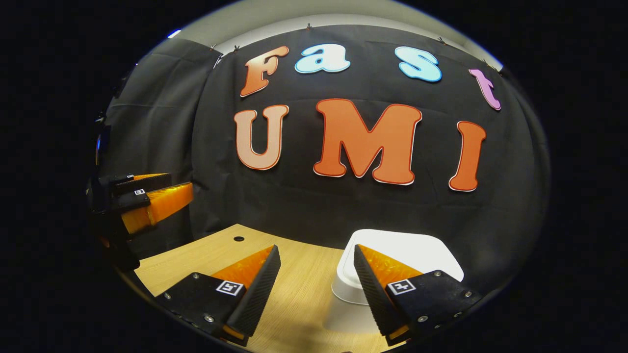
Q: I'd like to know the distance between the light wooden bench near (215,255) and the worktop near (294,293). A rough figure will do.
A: approx. 39 centimeters
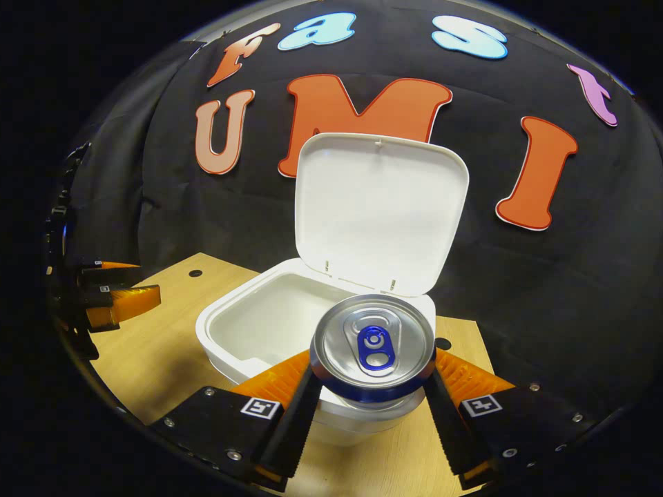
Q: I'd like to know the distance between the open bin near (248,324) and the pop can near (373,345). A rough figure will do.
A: approx. 19 centimeters
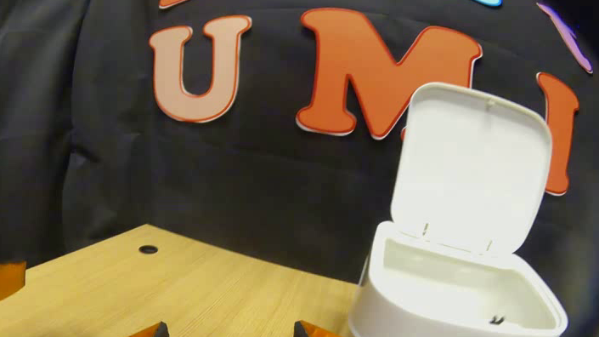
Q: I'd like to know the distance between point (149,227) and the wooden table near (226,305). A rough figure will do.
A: approx. 44 centimeters
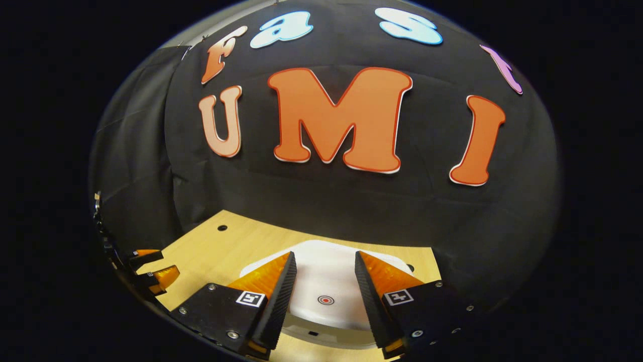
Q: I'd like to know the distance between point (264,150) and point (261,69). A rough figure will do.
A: approx. 30 centimeters
